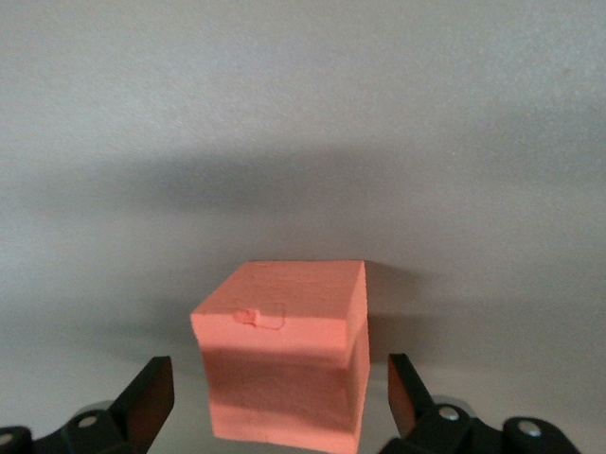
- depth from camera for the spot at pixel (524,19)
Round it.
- ~0.14m
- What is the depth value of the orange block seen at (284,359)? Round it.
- ~0.13m
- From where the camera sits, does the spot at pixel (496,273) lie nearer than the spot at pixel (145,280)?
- yes
